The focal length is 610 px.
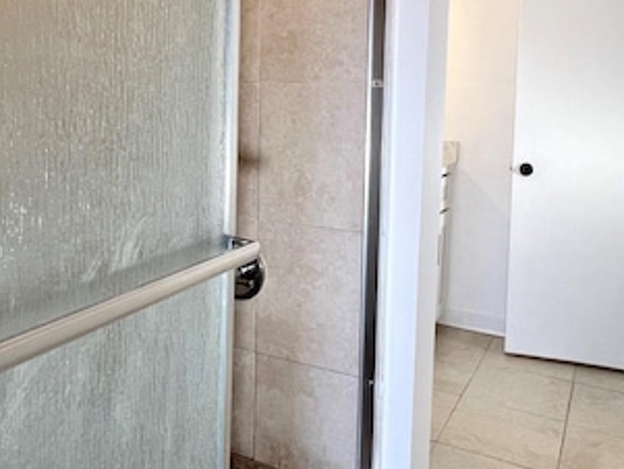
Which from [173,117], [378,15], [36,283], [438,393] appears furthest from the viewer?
[438,393]

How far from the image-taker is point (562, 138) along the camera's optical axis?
110 inches

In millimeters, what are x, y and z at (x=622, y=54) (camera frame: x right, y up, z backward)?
(1350, 791, -2621)

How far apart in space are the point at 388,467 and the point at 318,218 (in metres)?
0.70

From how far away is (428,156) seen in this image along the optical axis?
5.44 feet

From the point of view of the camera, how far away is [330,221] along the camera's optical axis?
1727mm

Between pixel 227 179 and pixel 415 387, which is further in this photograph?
pixel 415 387

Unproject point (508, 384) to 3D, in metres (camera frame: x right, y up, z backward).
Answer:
(0.84, -0.62, -2.80)

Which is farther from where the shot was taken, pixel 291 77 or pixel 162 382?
pixel 291 77

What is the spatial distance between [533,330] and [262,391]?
1.59 meters

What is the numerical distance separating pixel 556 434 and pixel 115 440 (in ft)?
6.56

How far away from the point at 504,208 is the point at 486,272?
35cm

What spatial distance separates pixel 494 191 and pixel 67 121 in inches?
111

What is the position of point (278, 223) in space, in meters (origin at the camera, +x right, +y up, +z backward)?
(-0.10, 0.04, -1.81)

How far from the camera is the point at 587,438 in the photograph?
7.89 ft

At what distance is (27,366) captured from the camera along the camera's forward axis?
2.33ft

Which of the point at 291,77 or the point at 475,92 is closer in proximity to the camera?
the point at 291,77

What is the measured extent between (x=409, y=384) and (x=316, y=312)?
1.03ft

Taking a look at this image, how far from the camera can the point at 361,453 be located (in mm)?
1818

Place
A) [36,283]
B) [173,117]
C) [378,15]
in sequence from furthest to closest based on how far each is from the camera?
[378,15]
[173,117]
[36,283]

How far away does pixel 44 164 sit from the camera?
0.68m

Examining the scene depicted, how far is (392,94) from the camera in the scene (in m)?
1.59

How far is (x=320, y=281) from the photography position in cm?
178
